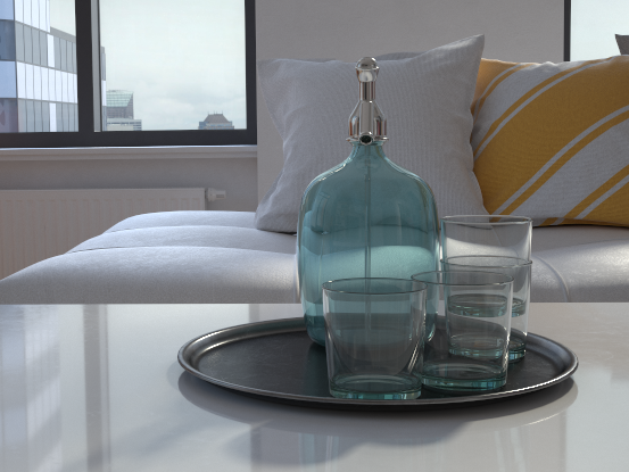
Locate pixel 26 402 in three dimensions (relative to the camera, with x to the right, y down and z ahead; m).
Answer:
(-0.21, 0.12, 0.74)

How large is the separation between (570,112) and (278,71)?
687 mm

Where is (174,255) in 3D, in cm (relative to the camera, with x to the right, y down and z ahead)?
(-24, 3, 173)

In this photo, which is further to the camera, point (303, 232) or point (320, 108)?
point (320, 108)

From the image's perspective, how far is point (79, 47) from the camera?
3.65 m

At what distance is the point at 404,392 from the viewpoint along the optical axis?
2.39 ft

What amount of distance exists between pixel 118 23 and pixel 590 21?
1756 mm

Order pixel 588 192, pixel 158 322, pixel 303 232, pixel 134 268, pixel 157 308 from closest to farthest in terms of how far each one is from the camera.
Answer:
pixel 303 232, pixel 158 322, pixel 157 308, pixel 134 268, pixel 588 192

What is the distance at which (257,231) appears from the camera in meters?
2.16

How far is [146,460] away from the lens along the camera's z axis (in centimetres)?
61

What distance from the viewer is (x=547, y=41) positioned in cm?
333

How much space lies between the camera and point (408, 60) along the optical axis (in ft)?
7.47

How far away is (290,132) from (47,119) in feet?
5.92

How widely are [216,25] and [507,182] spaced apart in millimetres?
1903

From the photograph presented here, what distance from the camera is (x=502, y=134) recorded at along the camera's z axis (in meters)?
2.21

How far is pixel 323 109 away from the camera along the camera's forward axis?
7.31 feet

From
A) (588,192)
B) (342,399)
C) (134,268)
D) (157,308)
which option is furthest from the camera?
(588,192)

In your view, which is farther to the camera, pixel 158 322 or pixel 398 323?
pixel 158 322

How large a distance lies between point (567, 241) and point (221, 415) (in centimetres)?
141

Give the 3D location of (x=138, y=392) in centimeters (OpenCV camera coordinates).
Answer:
(-14, 12, 77)

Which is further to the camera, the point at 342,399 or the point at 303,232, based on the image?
the point at 303,232

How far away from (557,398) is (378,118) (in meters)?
0.30

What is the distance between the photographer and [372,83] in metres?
0.92
